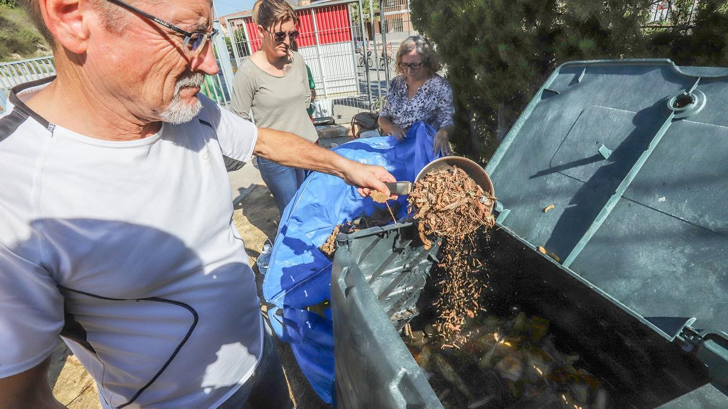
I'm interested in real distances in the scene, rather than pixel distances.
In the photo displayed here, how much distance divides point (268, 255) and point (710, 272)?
328 cm

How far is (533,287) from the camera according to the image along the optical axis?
221 cm

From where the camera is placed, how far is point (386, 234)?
205 centimetres

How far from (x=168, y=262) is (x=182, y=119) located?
1.72ft

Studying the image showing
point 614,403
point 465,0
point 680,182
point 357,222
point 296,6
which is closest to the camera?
point 680,182

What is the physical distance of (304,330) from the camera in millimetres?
2426

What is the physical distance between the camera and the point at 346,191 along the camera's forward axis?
322cm

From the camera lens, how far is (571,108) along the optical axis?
203 cm

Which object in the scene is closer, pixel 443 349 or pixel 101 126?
pixel 101 126

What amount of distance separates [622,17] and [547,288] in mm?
2300

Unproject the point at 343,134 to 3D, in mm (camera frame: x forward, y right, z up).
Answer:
(7141, -453, 1567)

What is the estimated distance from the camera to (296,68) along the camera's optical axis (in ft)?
11.2

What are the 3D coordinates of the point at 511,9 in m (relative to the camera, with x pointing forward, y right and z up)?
(3.46, 1.59, 2.11)

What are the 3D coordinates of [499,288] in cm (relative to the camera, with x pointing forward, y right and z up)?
(237, 100, -62)

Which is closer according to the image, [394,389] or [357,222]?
[394,389]

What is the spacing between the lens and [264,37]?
3.02 m

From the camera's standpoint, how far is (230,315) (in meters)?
1.42

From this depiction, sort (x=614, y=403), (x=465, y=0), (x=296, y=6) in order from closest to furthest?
1. (x=614, y=403)
2. (x=465, y=0)
3. (x=296, y=6)

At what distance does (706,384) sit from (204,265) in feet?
6.54

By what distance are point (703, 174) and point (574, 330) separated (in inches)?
45.5

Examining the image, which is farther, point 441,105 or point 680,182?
point 441,105

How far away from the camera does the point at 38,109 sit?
0.98 metres

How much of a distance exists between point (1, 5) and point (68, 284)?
28219 mm
